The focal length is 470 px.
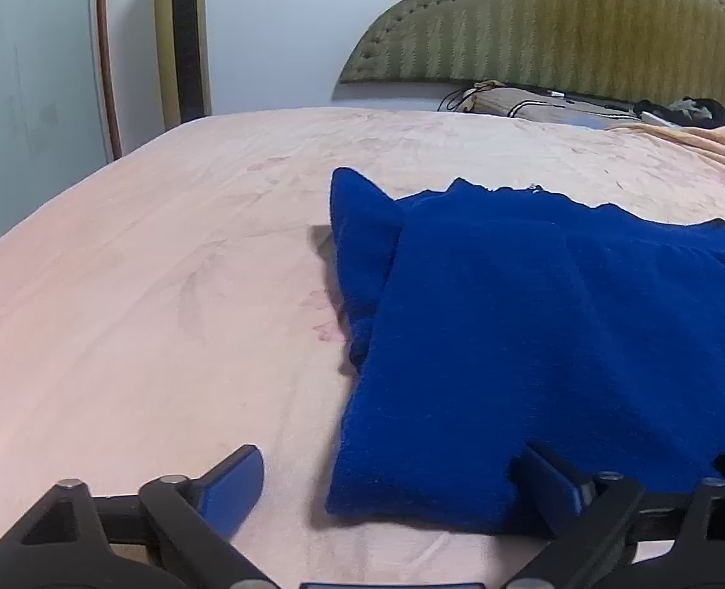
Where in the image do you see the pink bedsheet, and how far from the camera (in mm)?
(114, 312), 215 mm

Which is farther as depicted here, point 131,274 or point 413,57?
point 413,57

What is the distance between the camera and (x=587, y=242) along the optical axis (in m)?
0.230

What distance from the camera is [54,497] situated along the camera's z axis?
2.98 inches

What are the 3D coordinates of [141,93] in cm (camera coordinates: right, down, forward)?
(-70.3, -64.9, 127.9)

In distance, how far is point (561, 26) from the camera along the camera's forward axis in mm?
1263

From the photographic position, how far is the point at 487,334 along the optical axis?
6.69 inches

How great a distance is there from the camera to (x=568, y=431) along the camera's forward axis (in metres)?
0.141

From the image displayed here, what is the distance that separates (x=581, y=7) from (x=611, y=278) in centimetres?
151.3

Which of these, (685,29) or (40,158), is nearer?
(40,158)

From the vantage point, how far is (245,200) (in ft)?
1.119

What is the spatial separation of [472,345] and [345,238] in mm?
92

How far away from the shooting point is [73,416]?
15.5cm

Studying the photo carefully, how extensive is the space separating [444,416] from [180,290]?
0.514ft

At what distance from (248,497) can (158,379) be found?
79 mm

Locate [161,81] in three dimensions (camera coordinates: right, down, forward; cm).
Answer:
(-52.0, -55.7, 105.2)

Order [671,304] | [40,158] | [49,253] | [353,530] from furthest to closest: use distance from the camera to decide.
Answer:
1. [40,158]
2. [49,253]
3. [671,304]
4. [353,530]

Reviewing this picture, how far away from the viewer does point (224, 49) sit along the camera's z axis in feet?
4.101
